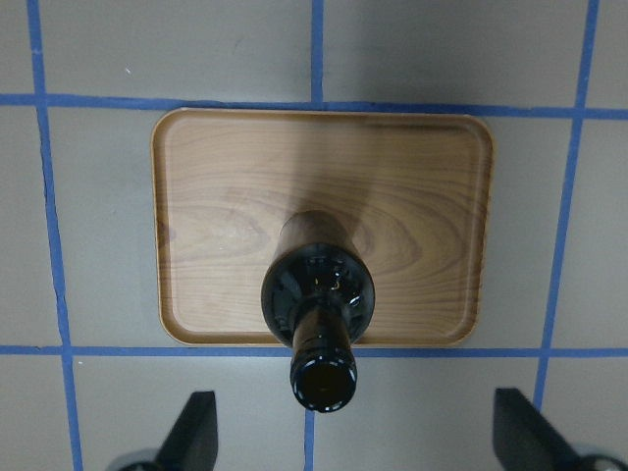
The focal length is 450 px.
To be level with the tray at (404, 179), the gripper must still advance 0.271 meters.
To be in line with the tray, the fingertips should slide 0.069 meters right.
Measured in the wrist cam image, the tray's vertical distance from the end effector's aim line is 0.083 meters up.
